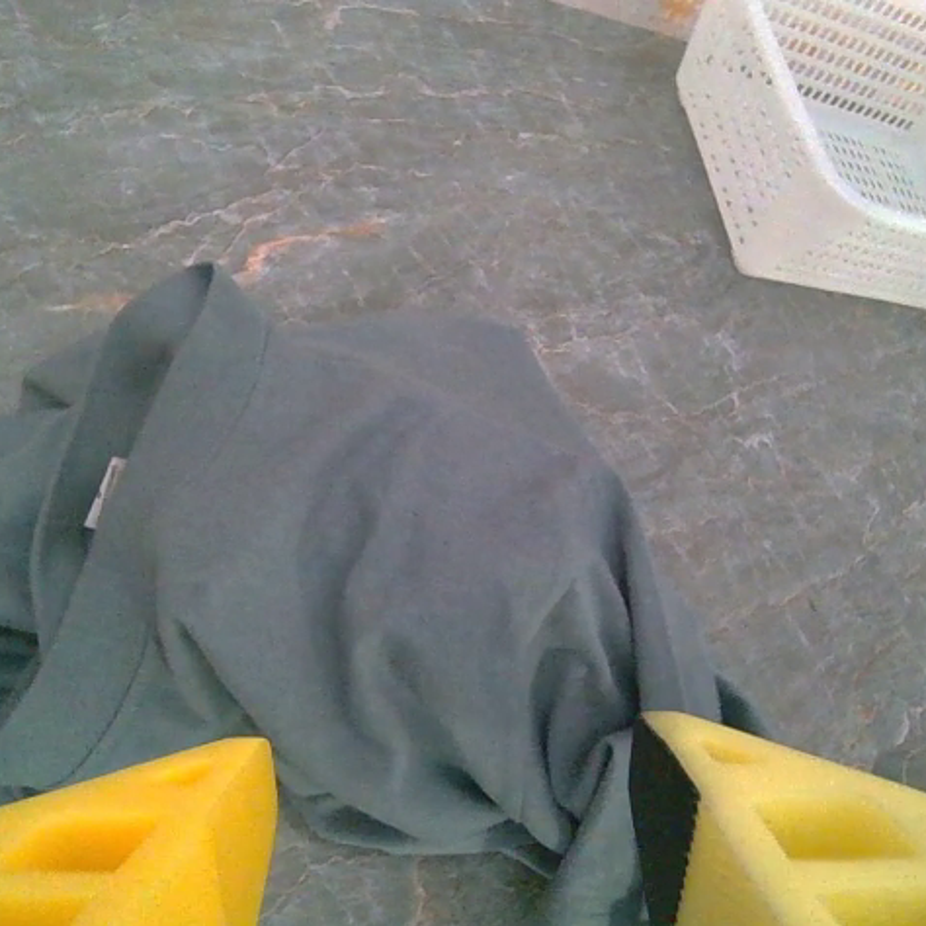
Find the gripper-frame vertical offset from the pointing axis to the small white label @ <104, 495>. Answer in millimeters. down 42 mm
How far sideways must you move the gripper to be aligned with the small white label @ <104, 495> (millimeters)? left 111 mm
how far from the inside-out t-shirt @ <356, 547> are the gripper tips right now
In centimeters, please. 15.4 cm
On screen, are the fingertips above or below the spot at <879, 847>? above
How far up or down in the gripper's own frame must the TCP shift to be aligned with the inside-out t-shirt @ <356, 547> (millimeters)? down 56 mm
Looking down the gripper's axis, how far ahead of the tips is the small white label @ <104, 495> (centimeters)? 14.6 cm
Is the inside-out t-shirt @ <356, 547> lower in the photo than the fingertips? no
